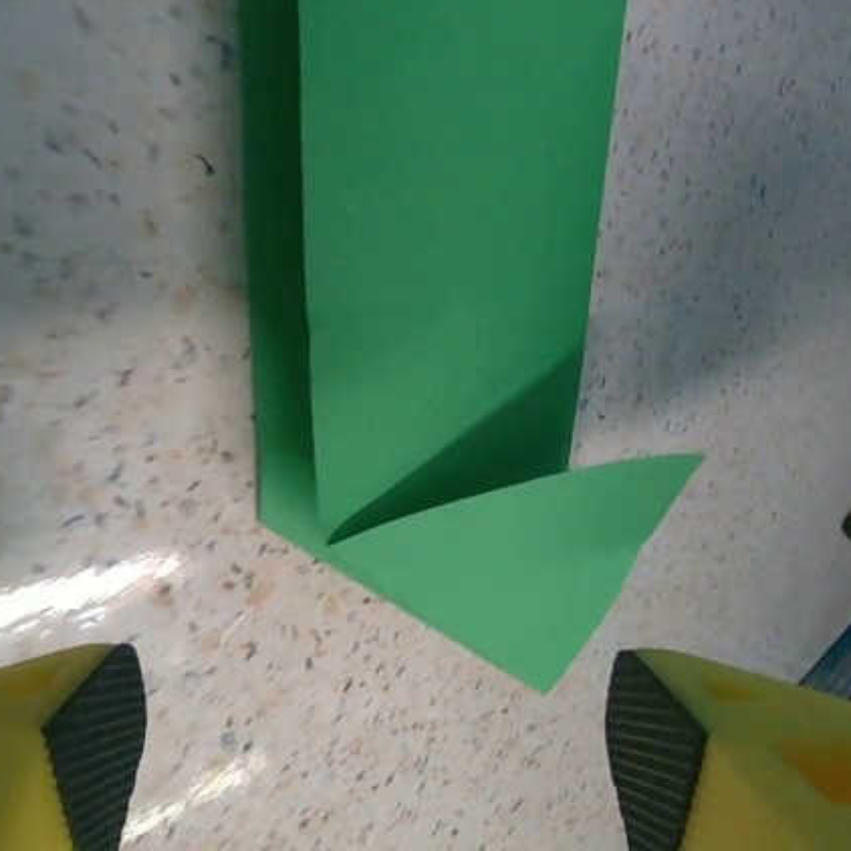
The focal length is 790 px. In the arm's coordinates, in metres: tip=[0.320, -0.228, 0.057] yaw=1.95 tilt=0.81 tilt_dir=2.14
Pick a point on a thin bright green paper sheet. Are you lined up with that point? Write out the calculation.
Thin bright green paper sheet: pixel (432, 55)
Going straight down, the gripper lands at: (164, 548)
Error right in the image ~ 0.056 m
Error up in the image ~ 0.075 m
Image right, in the arm's axes = (cos(yaw), sin(yaw)) = (cos(1.95), sin(1.95)) = (-0.370, 0.929)
Image up, in the arm's axes = (-sin(yaw), cos(yaw)) = (-0.929, -0.370)
Move = error right * image right + error up * image up = 0.056 * (-0.370, 0.929) + 0.075 * (-0.929, -0.370) = (-0.090, 0.024) m
Target = tip + move = (0.320, -0.228) + (-0.090, 0.024) = (0.230, -0.204) m
Length of the move = sqrt((-0.090)**2 + 0.024**2) = 0.093 m
Lined up (within 0.02 m)? 0.093 >= 0.02, so no
